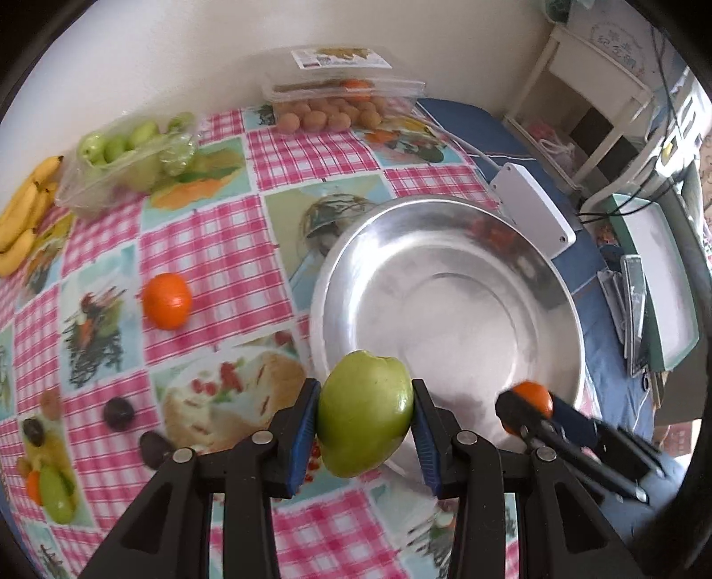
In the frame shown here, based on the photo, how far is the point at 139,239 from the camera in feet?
0.600

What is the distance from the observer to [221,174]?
22.0cm

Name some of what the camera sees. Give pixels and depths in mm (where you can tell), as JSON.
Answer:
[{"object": "dark plums", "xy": [119, 413]}, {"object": "tablecloth", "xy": [214, 249], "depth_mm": 194}, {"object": "green fruit", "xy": [364, 427], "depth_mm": 90}]

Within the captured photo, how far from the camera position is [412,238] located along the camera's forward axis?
0.702 feet

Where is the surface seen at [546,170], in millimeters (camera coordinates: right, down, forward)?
(329, -252, 351)

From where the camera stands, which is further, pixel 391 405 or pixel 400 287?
pixel 400 287

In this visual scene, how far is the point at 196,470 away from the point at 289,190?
0.226 meters

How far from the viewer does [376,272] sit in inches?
8.18

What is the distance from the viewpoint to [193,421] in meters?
0.150

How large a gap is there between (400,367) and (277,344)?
4.09 inches

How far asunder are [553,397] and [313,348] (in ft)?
0.499

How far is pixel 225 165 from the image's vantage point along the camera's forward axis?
0.744ft

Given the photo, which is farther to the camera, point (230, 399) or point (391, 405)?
point (230, 399)

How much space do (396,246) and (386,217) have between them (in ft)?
0.086

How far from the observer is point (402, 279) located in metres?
0.210

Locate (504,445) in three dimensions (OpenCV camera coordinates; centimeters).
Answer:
(10.9, 10.0, 16.9)

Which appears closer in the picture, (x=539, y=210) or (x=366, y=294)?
(x=366, y=294)

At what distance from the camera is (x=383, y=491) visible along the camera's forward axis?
0.509 ft
